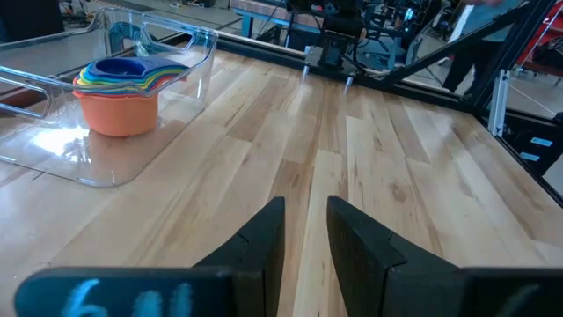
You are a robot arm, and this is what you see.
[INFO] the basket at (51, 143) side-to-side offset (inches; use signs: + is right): -10
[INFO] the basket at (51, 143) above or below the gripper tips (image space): above
